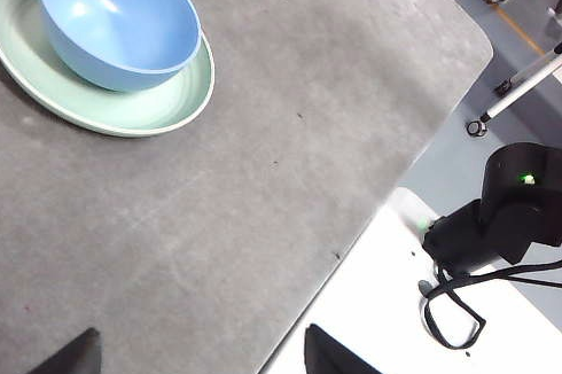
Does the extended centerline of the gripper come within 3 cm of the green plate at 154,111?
nope
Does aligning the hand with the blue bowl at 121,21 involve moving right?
nope
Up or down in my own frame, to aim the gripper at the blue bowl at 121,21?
Move the gripper up.
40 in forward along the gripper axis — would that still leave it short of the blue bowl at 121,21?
nope
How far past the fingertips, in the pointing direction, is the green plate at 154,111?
The green plate at 154,111: 36 cm.
